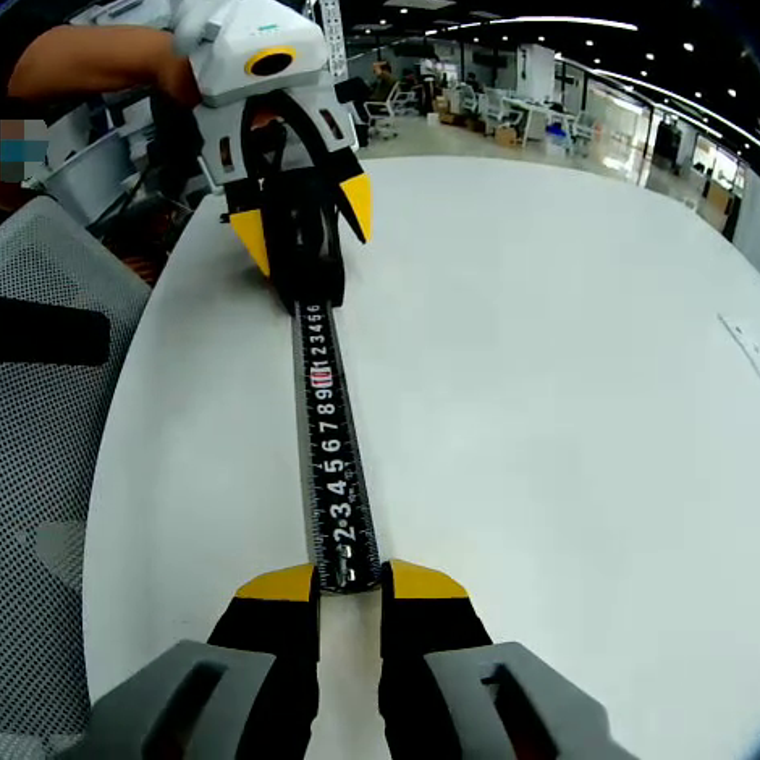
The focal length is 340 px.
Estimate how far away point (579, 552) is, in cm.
11.6
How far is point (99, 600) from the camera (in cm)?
11.7
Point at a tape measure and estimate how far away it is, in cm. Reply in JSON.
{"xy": [345, 550], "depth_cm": 11.7}
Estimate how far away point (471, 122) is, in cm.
310.8
